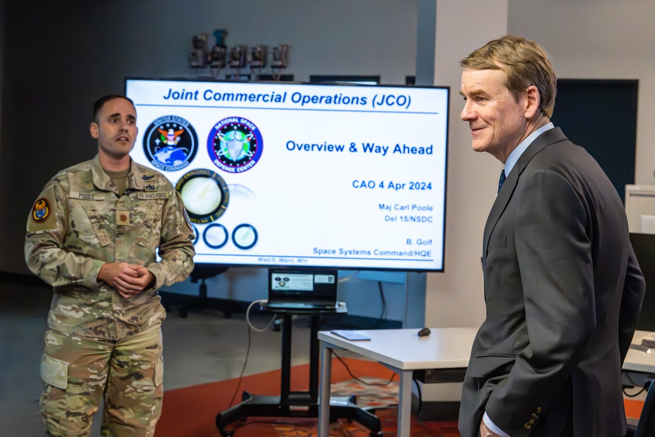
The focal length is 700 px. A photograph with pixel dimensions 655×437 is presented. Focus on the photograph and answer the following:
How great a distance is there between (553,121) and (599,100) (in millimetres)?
410

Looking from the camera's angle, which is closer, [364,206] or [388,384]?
[364,206]

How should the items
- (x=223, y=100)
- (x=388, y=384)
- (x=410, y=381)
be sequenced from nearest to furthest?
(x=410, y=381)
(x=223, y=100)
(x=388, y=384)

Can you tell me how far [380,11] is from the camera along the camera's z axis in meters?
6.49

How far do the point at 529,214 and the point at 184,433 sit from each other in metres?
2.84

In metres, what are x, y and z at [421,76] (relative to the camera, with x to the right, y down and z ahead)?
(0.53, -0.81, 3.96)

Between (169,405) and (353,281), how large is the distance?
2812 millimetres

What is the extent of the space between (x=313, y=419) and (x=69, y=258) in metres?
1.88

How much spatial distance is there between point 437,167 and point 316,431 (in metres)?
1.52

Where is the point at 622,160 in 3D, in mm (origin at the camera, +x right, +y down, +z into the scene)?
(2493, -486, 5904)

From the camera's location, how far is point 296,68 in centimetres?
679

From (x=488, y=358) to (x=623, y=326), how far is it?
1.11 feet

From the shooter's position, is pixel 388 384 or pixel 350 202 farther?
pixel 388 384

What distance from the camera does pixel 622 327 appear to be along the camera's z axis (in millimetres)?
1442

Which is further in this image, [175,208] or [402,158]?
[402,158]

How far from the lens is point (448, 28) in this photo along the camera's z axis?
3793 millimetres

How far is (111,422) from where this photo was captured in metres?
2.56

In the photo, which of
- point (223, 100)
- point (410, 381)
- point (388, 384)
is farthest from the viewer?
point (388, 384)

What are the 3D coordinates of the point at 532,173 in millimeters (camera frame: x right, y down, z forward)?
(361, -79, 1233)

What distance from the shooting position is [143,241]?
2649mm

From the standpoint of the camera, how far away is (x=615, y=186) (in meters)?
5.94

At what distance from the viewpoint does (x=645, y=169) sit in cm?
582

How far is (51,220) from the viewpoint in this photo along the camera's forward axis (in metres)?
2.51
